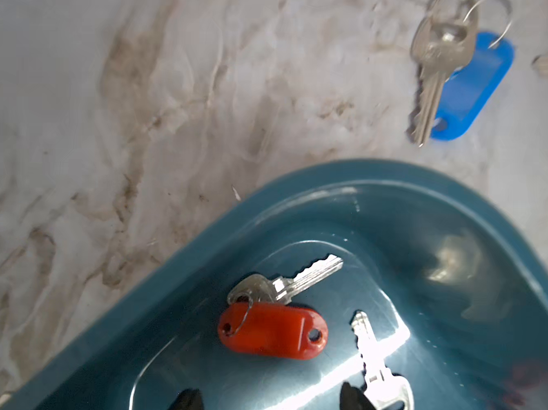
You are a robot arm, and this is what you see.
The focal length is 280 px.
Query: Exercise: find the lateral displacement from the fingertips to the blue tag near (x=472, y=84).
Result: right: 8.5 centimetres
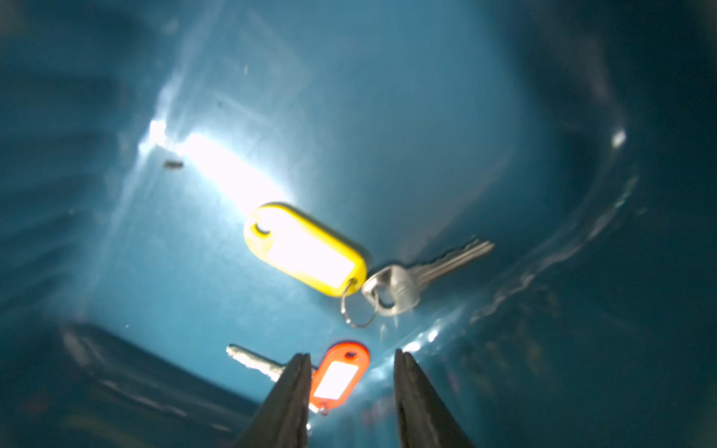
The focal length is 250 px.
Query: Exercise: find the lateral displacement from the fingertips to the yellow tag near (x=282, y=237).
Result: left: 2.7 centimetres
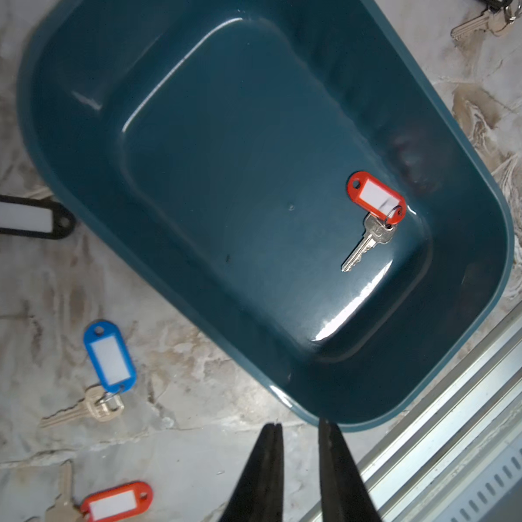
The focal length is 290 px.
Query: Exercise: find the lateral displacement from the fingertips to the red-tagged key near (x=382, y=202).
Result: right: 5.7 centimetres
